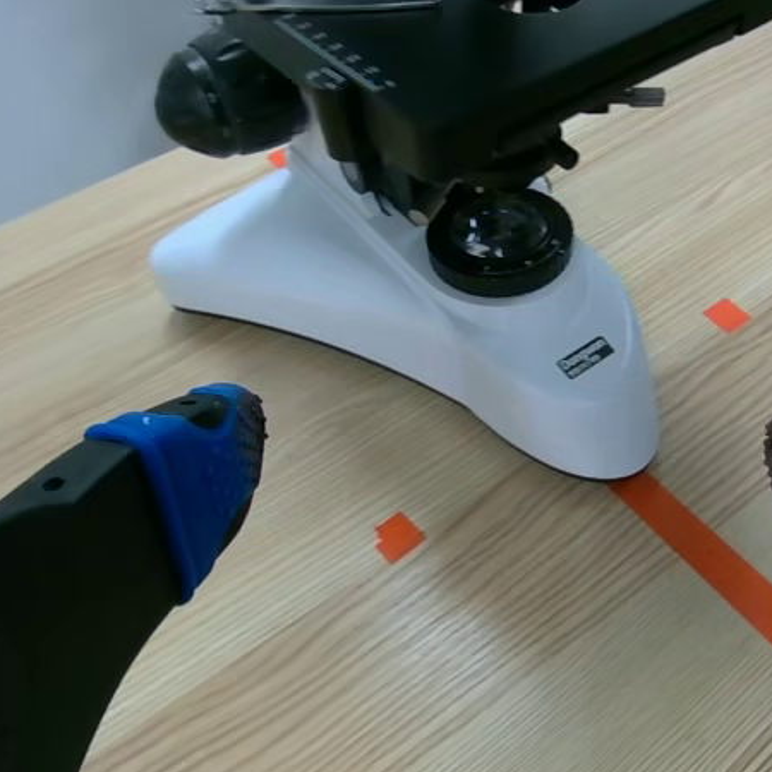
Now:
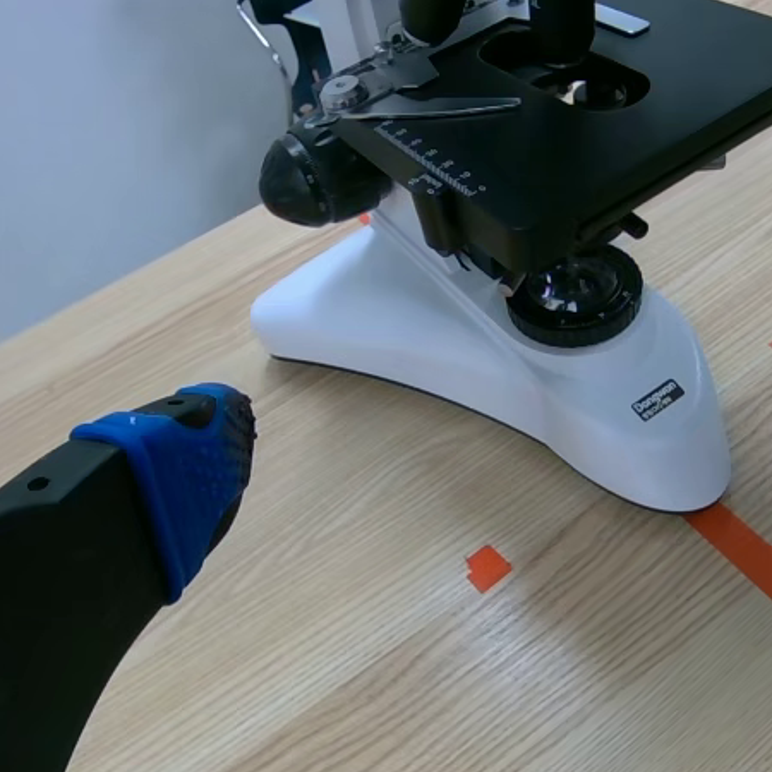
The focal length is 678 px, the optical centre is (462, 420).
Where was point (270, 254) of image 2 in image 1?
[179, 202]
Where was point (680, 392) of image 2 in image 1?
[609, 350]
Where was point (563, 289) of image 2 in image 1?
[489, 234]
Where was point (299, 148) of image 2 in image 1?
[200, 62]
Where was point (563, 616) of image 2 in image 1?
[478, 589]
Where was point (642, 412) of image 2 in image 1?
[568, 370]
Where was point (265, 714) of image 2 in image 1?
[141, 696]
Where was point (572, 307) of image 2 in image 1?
[497, 254]
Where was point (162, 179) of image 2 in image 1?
[80, 135]
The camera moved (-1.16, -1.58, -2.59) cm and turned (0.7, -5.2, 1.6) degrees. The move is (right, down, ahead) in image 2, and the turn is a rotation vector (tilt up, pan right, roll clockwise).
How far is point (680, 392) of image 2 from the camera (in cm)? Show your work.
Match in image 1: (609, 350)
Lens distortion: small
With the camera's turn undone = (609, 350) rotated by (-0.7, 5.2, -1.6) degrees = (673, 352)
Parallax in y = 352 - 392 = -40 px
Pixels from centre = 352 - 420 = -68 px
Depth = (focal length * move down - pixels from centre * move ahead) / parallax = (678 * (-1.58) - (-68) * (-2.59)) / (-40) = (-1071.24 - 176.12) / (-40) = -1247.36 / (-40) = 31.2 cm
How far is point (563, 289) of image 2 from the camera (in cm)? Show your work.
Match in image 1: (489, 234)
Lens distortion: small
With the camera's turn undone = (489, 234) rotated by (-0.7, 5.2, -1.6) degrees = (546, 240)
Parallax in y = 240 - 289 = -49 px
Pixels from centre = 240 - 420 = -180 px
Depth = (focal length * move down - pixels from centre * move ahead) / parallax = (678 * (-1.58) - (-180) * (-2.59)) / (-49) = (-1071.24 - 466.2) / (-49) = -1537.44 / (-49) = 31.4 cm
